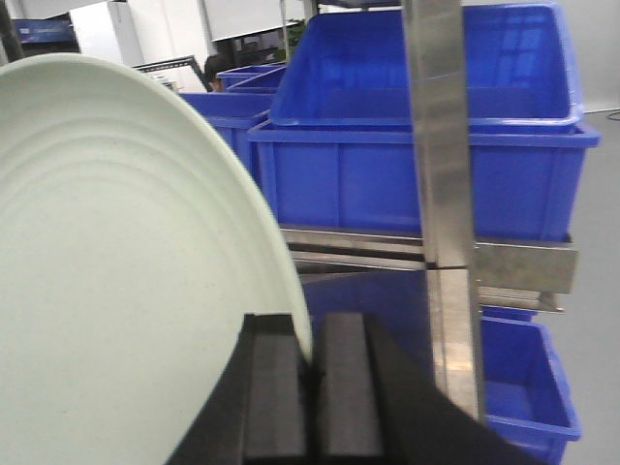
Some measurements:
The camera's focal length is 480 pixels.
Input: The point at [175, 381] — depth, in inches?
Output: 6.0 in
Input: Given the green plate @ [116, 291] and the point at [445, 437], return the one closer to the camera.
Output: the point at [445, 437]
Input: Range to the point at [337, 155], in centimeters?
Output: 68.5 cm
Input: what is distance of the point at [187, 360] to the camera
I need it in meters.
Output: 0.152 m
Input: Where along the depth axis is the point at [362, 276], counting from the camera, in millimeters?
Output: 670 mm
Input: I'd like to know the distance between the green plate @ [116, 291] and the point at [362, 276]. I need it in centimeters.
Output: 53.0 cm
